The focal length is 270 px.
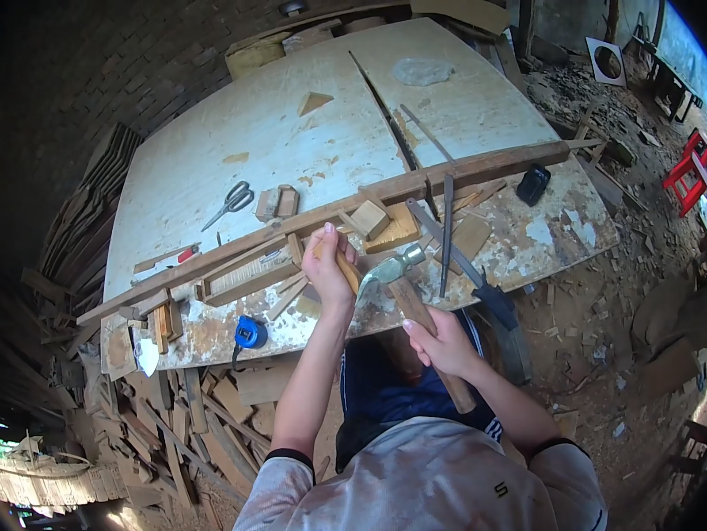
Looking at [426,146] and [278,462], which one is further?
[426,146]

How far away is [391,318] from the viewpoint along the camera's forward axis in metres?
0.484

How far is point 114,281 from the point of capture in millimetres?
748

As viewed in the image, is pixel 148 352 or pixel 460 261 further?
pixel 148 352

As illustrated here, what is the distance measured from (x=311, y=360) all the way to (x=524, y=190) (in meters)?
0.532

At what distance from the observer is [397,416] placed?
1.795 feet

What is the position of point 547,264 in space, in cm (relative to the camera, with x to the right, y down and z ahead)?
(38.1, -0.2, 43.5)

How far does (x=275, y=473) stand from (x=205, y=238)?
60.2cm

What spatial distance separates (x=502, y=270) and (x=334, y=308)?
0.321 metres

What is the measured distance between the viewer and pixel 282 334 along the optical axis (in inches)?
20.62

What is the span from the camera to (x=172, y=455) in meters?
1.120

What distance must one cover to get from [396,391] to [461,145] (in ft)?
2.060

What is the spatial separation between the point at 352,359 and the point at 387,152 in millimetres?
623

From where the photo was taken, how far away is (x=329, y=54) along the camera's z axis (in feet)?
2.879

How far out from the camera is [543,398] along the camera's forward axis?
0.951 metres

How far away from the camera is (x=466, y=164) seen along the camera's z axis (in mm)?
493

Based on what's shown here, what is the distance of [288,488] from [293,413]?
12.9 centimetres

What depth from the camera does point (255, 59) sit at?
1190 mm

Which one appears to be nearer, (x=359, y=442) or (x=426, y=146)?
(x=359, y=442)

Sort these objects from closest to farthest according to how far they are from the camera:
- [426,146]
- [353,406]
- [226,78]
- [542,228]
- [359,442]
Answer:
[542,228] → [359,442] → [426,146] → [353,406] → [226,78]

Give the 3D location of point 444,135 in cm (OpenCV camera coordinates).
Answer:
(22.5, -31.9, 59.1)

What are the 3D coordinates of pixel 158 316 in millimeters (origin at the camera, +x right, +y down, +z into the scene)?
(-493, 128, 553)

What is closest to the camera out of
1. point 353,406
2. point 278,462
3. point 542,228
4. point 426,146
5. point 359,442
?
point 278,462
